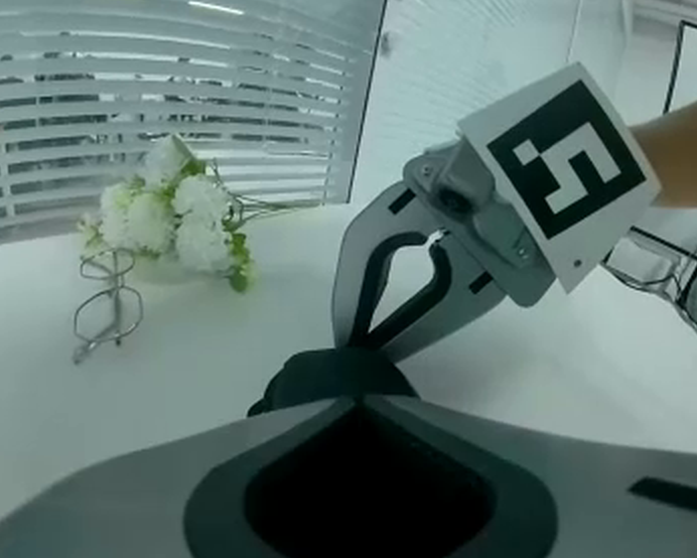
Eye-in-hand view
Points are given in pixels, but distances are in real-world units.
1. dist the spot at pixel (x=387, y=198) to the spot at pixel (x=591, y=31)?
Approx. 190.5cm.
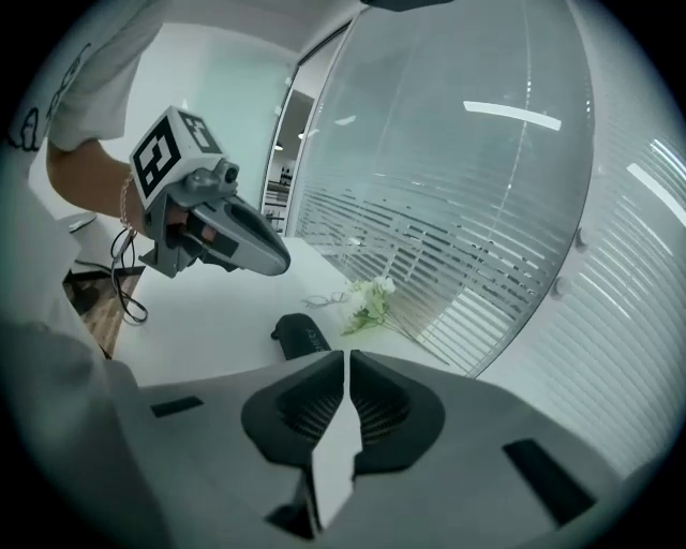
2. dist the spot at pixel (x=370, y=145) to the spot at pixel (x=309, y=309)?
Approx. 53.6cm.
